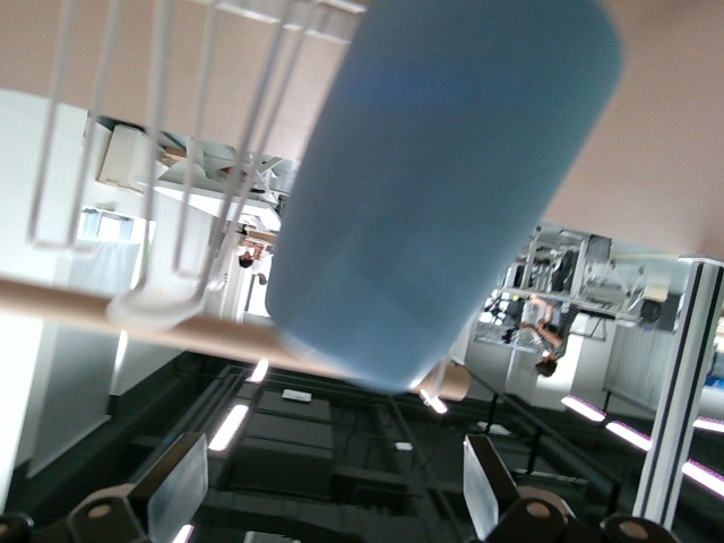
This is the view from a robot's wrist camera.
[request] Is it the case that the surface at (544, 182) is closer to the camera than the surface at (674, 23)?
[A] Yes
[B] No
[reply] [A] Yes
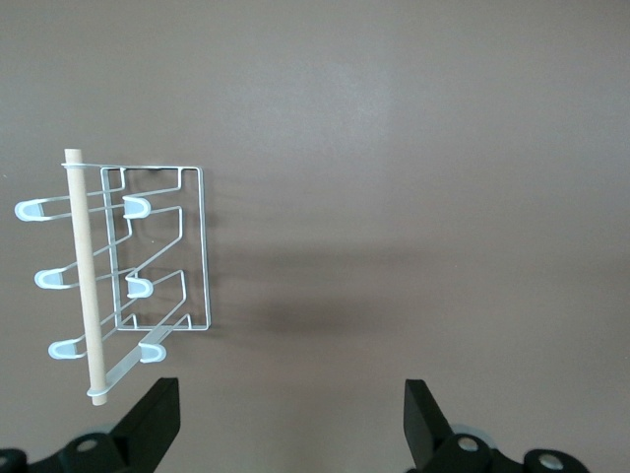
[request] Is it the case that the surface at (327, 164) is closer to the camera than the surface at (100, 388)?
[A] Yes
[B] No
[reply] [B] No
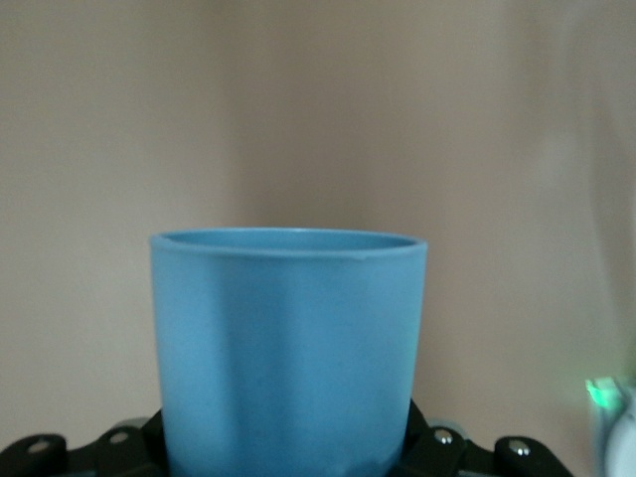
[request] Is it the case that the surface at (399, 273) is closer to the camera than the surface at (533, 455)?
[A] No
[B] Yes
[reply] [A] No
